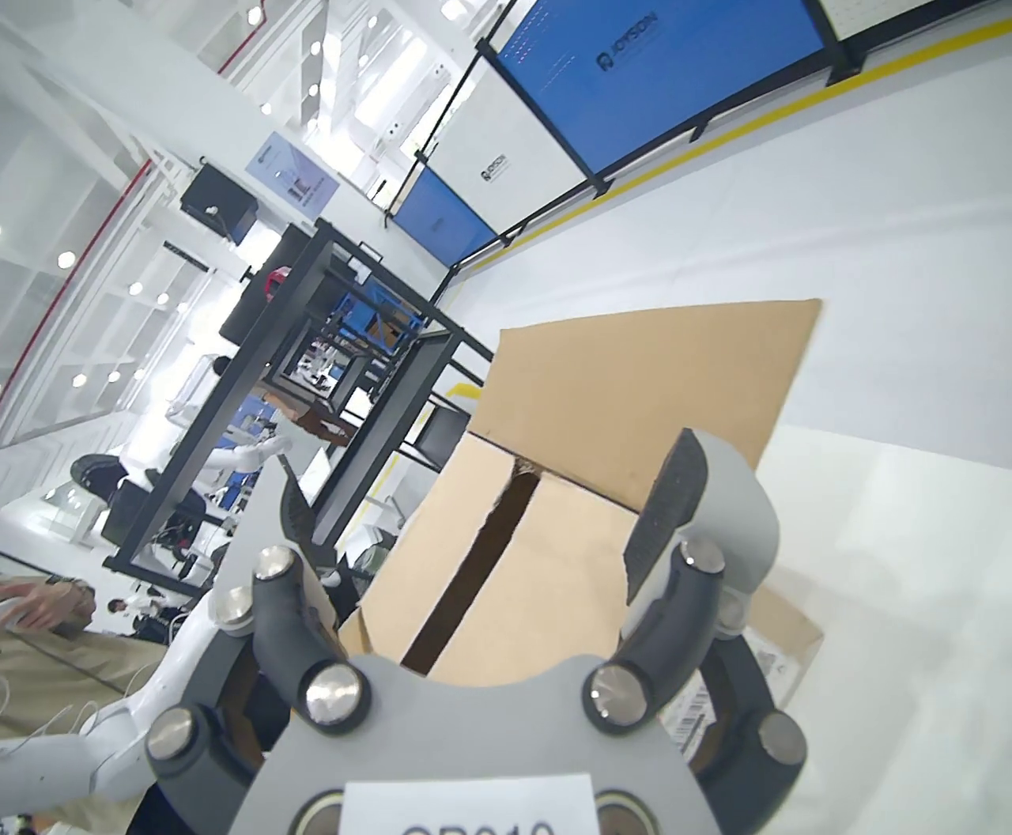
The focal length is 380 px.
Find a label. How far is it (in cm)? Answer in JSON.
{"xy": [525, 804], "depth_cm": 4.7}
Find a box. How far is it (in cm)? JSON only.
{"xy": [504, 578], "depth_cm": 24.8}
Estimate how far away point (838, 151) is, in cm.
123.0
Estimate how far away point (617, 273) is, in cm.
191.4
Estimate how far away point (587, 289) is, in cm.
207.7
